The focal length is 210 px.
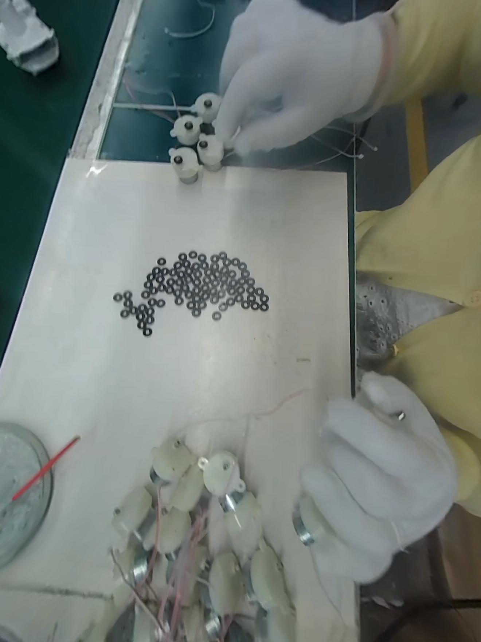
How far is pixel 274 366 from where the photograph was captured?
0.765 ft

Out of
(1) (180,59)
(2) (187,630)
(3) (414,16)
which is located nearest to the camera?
(2) (187,630)

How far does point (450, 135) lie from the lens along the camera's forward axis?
0.319 meters

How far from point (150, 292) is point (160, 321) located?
0.038 metres

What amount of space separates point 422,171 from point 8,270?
1202 millimetres

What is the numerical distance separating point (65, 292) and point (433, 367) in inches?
15.42

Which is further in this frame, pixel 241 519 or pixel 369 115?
pixel 369 115

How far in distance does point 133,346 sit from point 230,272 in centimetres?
14.0

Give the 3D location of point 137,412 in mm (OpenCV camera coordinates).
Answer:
(-108, 96, 223)

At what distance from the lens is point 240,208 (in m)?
0.272

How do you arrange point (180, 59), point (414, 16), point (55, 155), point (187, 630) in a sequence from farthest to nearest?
point (55, 155) → point (180, 59) → point (414, 16) → point (187, 630)

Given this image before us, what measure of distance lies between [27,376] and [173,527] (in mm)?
215

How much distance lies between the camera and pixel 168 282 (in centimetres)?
25.4

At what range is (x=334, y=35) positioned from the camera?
6.81 inches

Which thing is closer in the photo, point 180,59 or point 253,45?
point 253,45

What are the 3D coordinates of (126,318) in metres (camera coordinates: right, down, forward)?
(-0.132, -0.002, 0.245)

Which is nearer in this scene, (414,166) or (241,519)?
(241,519)

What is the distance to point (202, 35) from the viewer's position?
33.7 centimetres

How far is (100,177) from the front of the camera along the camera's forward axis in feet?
0.931

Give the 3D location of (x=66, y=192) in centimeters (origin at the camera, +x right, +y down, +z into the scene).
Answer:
(-22.7, -16.8, 27.7)

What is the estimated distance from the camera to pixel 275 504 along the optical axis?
0.207 meters

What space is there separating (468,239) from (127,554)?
392 millimetres

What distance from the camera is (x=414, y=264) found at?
19.9 centimetres
